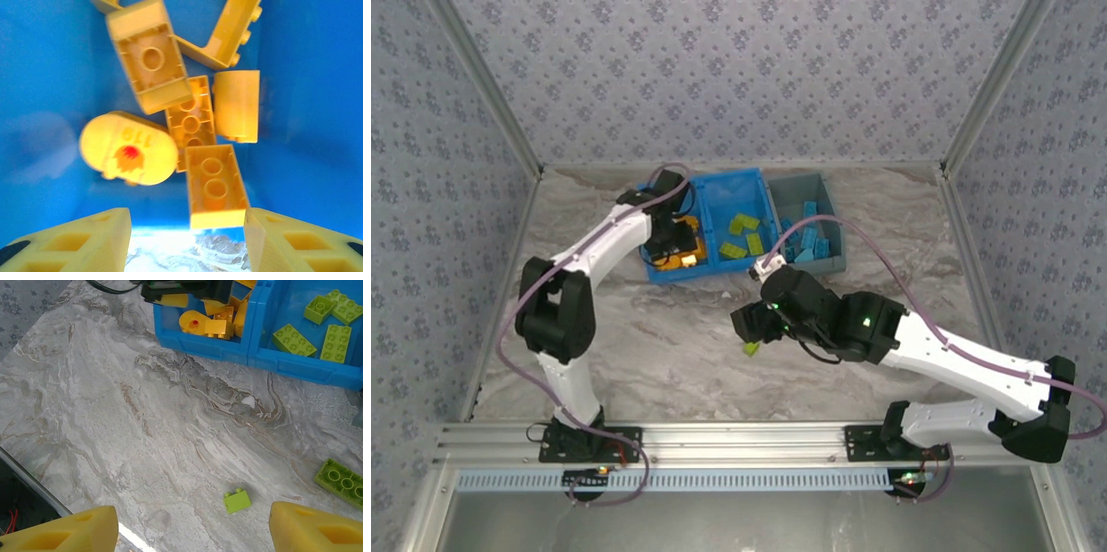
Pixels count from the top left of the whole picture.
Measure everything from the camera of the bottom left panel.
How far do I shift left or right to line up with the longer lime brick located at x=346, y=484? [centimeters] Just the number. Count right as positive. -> 19.0
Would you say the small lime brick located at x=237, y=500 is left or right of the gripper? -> right
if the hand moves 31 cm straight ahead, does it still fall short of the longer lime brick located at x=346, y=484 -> No
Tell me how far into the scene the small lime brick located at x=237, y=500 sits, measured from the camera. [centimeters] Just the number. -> 29.0
